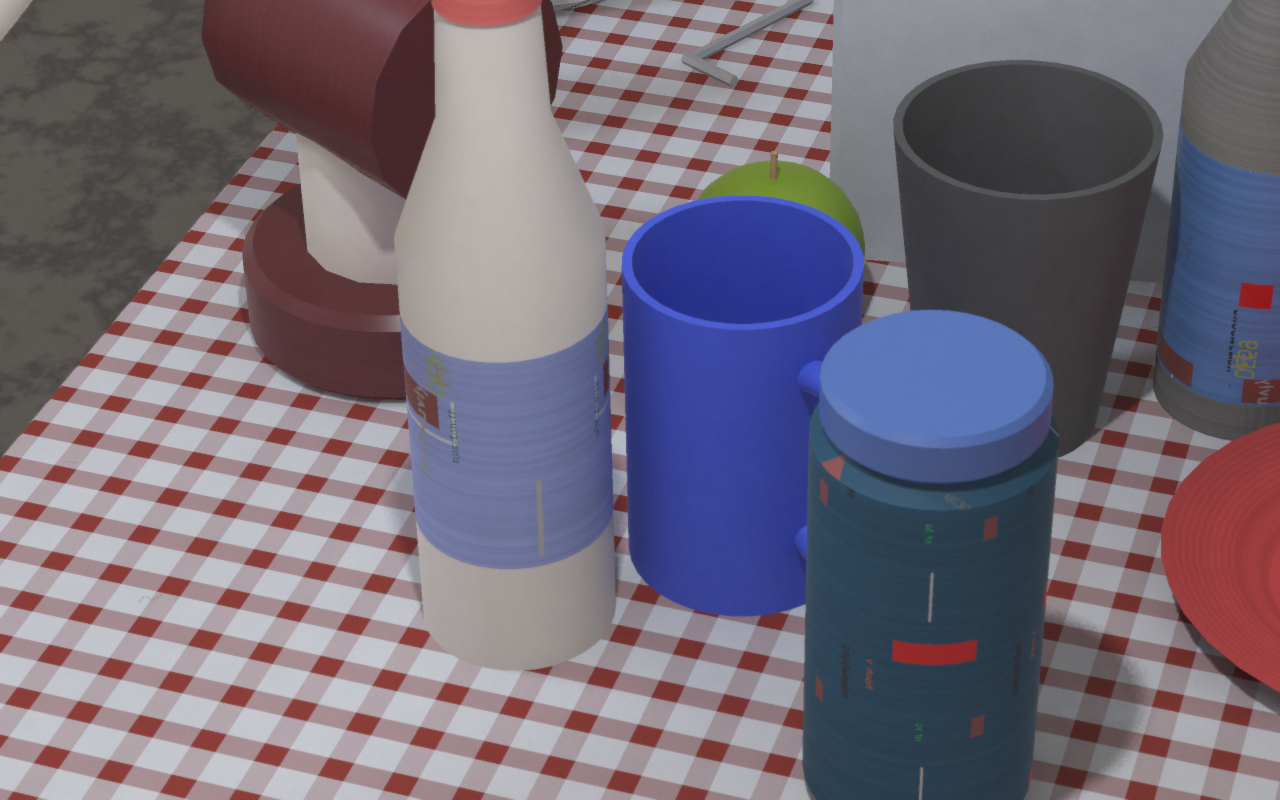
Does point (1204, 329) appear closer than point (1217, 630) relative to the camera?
No

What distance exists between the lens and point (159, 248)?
2.764m

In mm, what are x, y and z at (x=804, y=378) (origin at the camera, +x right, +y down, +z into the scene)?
(48, -6, 876)

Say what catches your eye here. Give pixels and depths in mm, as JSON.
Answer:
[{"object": "cup", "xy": [1029, 240], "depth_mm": 923}, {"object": "hex key", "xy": [735, 37], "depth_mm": 1212}]

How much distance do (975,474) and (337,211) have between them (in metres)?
0.315

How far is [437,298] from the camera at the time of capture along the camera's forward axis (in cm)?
83.5

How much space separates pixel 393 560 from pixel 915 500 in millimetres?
238

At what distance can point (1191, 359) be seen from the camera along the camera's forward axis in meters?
0.988

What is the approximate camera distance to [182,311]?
1.068 m

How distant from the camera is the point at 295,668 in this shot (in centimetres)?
91.3

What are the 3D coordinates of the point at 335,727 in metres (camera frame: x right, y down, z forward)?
(-0.090, 0.097, 0.892)

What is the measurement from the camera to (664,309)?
2.866 ft

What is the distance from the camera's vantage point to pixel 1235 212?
37.27 inches

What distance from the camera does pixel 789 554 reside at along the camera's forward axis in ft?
3.011

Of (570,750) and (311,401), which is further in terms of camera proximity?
(311,401)

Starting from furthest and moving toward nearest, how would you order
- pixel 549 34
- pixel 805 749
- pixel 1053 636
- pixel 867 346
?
pixel 549 34 > pixel 1053 636 > pixel 805 749 > pixel 867 346

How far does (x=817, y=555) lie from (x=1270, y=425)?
0.779 ft

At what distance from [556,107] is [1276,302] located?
33.0 cm
